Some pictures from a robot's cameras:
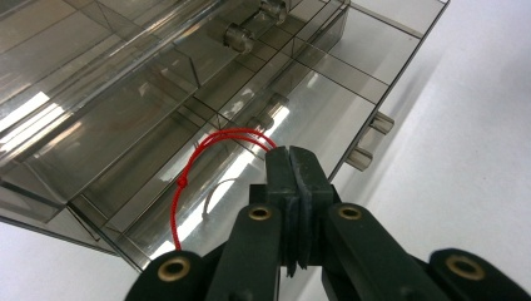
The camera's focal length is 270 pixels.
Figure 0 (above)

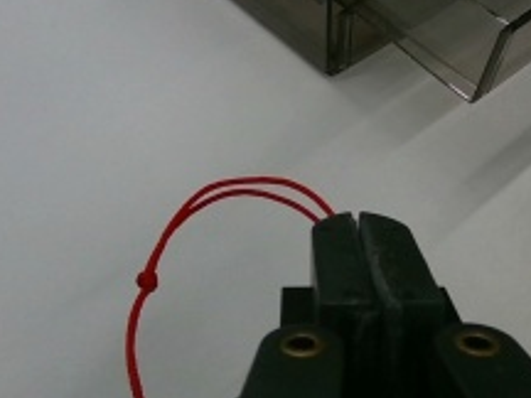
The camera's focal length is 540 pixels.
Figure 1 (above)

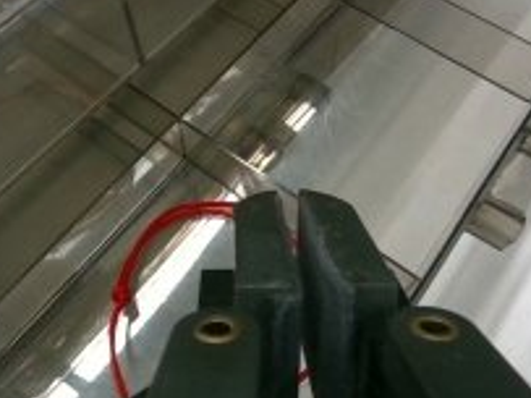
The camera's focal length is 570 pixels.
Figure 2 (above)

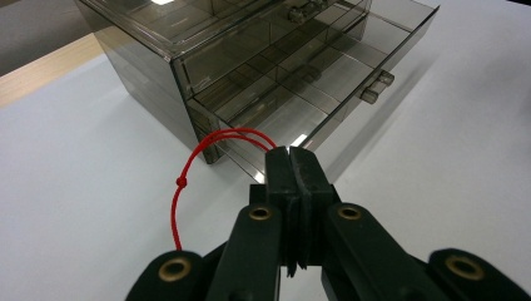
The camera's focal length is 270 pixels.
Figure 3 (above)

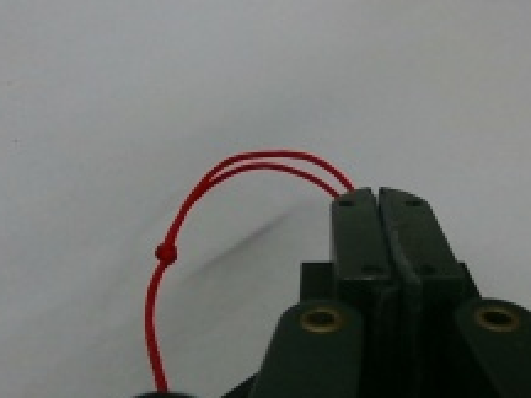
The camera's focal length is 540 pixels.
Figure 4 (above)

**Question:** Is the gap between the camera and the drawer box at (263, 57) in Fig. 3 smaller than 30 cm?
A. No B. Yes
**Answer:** B

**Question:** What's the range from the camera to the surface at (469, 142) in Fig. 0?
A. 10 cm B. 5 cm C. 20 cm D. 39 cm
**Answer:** C

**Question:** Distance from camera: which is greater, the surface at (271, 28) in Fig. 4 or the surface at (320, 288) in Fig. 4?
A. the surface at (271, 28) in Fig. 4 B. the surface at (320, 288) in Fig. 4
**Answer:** A

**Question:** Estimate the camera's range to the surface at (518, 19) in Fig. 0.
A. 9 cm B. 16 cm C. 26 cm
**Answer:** C

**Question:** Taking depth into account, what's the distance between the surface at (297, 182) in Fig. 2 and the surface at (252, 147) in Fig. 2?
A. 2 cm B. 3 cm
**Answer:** A

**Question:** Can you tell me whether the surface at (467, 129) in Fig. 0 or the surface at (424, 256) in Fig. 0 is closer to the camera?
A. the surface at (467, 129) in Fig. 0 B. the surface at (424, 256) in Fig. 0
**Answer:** B

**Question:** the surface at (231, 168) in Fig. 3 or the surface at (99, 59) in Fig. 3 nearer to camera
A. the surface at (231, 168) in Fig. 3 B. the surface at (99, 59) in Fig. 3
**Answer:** A

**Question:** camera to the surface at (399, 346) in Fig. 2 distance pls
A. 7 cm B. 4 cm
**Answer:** A

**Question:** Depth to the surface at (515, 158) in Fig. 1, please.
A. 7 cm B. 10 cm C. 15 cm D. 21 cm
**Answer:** D

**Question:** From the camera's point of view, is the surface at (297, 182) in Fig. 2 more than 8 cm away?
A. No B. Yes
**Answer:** B

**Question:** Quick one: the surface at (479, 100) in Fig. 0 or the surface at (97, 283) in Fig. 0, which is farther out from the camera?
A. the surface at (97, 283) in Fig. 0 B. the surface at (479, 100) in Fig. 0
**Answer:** B

